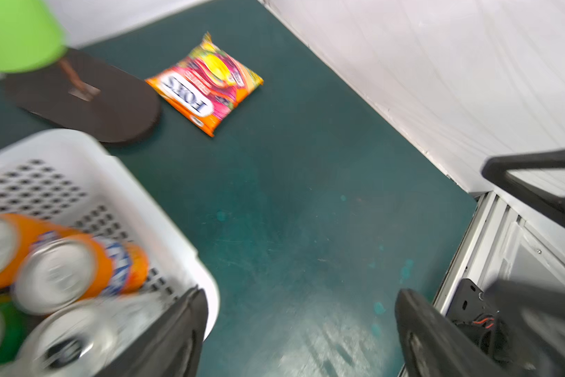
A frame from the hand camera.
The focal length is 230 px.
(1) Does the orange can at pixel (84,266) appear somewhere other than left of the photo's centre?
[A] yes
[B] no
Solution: B
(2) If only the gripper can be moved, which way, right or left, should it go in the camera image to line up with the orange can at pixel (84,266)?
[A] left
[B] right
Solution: A
